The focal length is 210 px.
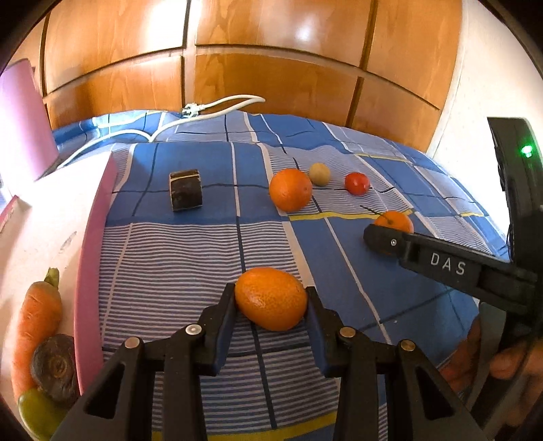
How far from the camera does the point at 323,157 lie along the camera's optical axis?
11.02 inches

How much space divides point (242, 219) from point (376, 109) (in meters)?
0.51

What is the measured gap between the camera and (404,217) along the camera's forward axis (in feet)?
0.50

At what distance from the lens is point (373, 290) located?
5.34 inches

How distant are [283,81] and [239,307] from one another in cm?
43.9

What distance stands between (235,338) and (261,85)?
441 millimetres

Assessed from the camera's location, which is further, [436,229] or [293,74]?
[293,74]

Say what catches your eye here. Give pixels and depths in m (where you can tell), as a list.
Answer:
- white cable [193,110]
- pink-rimmed white tray [90,244]: 0.102 m
- small tan fruit [320,174]: 0.221 m
- oval orange [270,298]: 0.098 m
- dark brown block [186,194]: 0.155 m
- carrot [36,322]

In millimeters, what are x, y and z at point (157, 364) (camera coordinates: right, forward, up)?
(-44, 62, -51)

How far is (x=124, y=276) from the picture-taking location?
0.380 ft

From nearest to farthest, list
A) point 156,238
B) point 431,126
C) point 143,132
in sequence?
point 156,238 < point 143,132 < point 431,126

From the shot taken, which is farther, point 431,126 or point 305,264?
point 431,126

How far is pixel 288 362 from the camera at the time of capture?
3.76 inches

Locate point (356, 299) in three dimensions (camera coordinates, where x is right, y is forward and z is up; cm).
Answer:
(5.9, 12.9, -4.3)

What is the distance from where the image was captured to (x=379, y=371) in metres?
0.06

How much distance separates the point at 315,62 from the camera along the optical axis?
12.67 inches

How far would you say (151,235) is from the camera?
0.15m

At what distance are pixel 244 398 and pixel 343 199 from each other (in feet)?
0.67
